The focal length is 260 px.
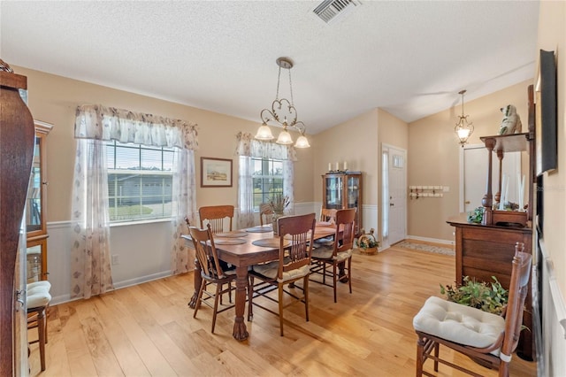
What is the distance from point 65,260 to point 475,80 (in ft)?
20.4

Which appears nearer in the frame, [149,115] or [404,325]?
[404,325]

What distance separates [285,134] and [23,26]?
2.42 meters

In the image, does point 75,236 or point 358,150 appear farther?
point 358,150

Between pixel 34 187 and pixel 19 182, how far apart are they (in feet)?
8.01

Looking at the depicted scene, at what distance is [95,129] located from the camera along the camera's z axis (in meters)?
3.00

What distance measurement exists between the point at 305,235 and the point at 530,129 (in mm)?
2067

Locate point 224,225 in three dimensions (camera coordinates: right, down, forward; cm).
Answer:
(-97, 61, 425)

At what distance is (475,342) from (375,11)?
2590mm

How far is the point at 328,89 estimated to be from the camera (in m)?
3.86

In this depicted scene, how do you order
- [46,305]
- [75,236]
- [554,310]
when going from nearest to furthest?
[554,310] → [46,305] → [75,236]

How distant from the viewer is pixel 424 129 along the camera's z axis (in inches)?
230

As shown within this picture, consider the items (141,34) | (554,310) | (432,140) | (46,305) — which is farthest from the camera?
(432,140)

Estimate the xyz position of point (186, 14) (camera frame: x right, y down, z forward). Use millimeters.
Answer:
(-814, -1461, 2166)

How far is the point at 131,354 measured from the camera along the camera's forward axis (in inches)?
80.4

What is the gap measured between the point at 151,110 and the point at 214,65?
48.3 inches

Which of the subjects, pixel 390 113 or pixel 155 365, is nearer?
pixel 155 365

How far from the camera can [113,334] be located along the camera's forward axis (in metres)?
2.29

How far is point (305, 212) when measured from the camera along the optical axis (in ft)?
19.3

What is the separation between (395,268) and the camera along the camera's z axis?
13.2ft

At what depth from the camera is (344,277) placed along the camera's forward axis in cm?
346

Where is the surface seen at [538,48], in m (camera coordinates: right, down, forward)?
(2.67, -1.47, 2.69)

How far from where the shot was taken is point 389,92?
4.14 m
